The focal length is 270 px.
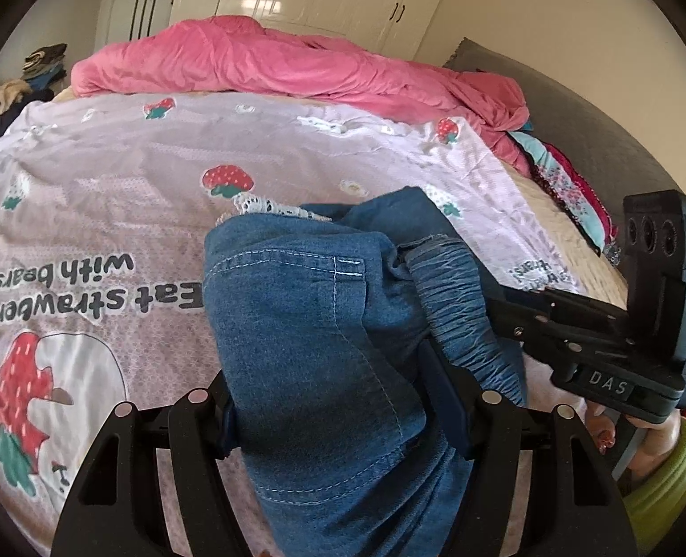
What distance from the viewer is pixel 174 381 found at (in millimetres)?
132

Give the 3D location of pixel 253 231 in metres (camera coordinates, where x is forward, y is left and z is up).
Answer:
(0.118, 0.040, 0.021)

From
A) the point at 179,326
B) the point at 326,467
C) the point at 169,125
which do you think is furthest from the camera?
the point at 169,125

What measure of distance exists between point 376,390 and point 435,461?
0.149 feet

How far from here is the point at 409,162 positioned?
43.3cm

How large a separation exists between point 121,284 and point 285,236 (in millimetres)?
141

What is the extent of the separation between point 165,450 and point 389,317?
0.141 m

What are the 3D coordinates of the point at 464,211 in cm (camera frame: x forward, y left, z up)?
(38.0, -18.6, 10.1)

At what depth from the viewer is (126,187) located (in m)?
0.199

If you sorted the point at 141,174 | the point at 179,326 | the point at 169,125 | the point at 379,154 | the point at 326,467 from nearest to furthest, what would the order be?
the point at 326,467 < the point at 179,326 < the point at 141,174 < the point at 169,125 < the point at 379,154

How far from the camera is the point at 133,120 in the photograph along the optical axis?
10.70 inches

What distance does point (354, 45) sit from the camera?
919mm

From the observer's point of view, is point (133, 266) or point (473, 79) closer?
point (133, 266)

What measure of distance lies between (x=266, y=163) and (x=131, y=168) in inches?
6.53

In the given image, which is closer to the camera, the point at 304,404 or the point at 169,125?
the point at 304,404

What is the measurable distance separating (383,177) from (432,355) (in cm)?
31.6

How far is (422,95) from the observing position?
27.17 inches

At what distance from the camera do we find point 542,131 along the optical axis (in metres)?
1.055

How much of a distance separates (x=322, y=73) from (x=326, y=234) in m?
0.632

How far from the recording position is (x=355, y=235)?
0.406 ft

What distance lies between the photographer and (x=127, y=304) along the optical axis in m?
0.145

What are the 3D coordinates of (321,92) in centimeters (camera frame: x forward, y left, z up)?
(56.5, 5.5, 46.0)

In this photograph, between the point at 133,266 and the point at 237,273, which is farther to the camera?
the point at 133,266
